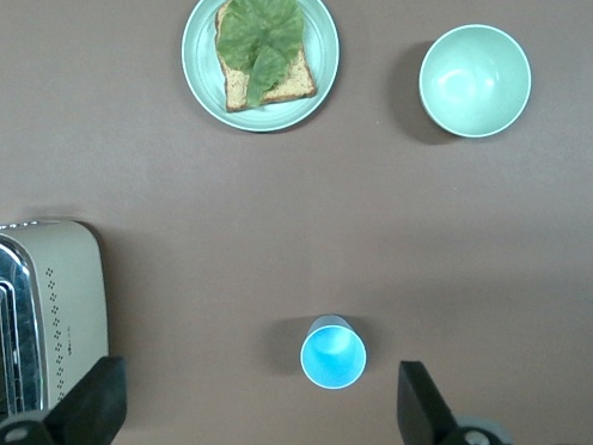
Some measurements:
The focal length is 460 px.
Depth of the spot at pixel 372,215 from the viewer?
That's 62.2 centimetres.
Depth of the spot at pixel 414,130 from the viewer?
That's 61.4 centimetres.
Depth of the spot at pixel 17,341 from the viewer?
That's 45.1 centimetres.
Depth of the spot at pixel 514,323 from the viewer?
That's 63.4 centimetres.
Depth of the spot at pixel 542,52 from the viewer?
That's 60.7 centimetres.
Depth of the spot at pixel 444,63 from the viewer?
That's 58.5 centimetres.
